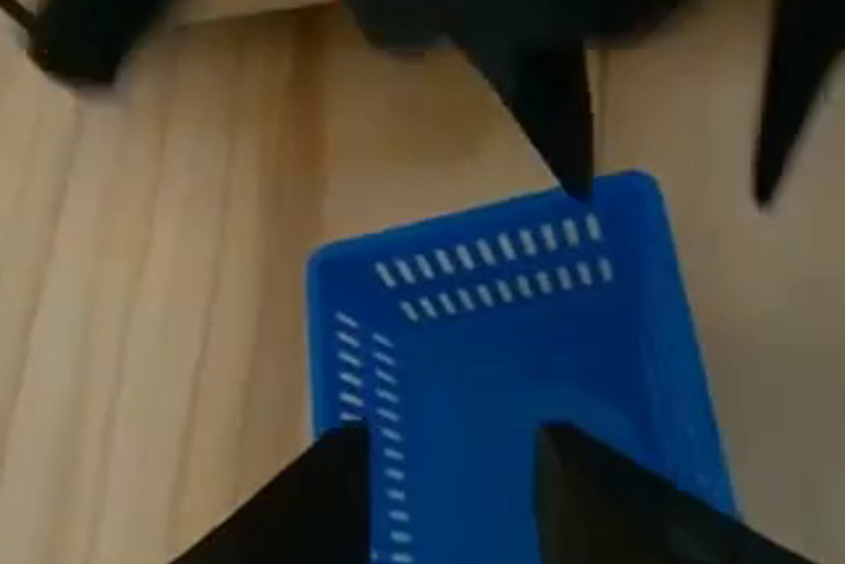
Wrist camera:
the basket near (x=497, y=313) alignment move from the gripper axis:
Right: 2.8 cm, then down: 4.8 cm
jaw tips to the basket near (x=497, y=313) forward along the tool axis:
19.5 cm
